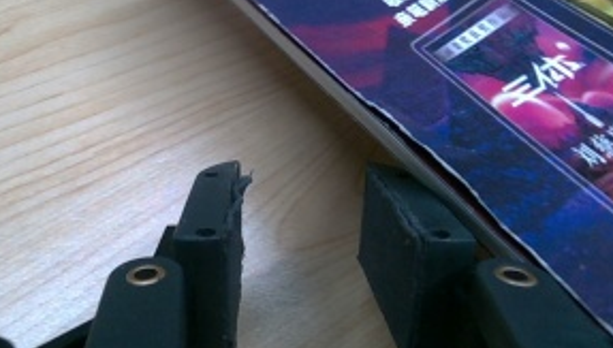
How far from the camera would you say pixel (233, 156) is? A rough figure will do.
6 inches
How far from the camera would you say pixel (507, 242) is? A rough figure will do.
3 inches
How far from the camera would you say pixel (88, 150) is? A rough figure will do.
5 inches
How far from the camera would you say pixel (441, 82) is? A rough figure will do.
4 inches
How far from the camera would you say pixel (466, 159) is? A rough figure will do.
3 inches
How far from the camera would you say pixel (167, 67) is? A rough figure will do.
6 inches
